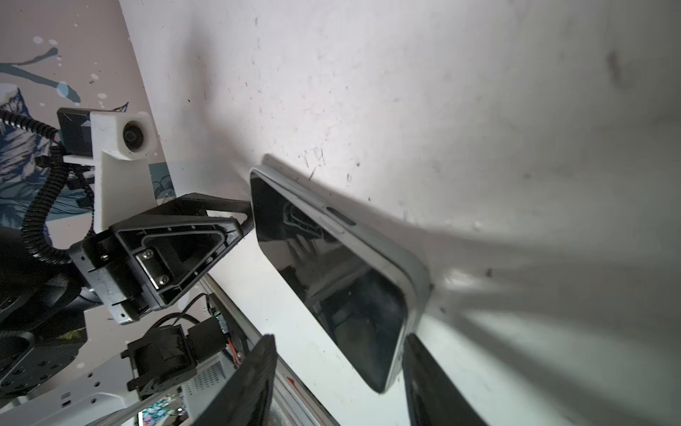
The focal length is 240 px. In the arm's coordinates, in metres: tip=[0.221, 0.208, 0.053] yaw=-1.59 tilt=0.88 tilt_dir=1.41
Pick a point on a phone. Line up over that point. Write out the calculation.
Phone: pixel (355, 278)
Going straight down, the gripper lands at: (372, 319)
Error right in the image ≈ -0.010 m
Error up in the image ≈ 0.015 m
Image right, in the arm's axes = (cos(yaw), sin(yaw)) = (cos(-1.59), sin(-1.59)) = (-0.019, -1.000)
Image up, in the arm's axes = (-sin(yaw), cos(yaw)) = (1.000, -0.019)
Move = error right × image right + error up × image up = -0.010 × (-0.019, -1.000) + 0.015 × (1.000, -0.019) = (0.015, 0.010) m
New position = tip + move = (0.221, 0.208) + (0.015, 0.010) = (0.236, 0.218) m
Length of the move = √(0.015² + 0.010²) = 0.018 m
Lined up before the move (within 0.02 m)? 0.018 < 0.02, so yes
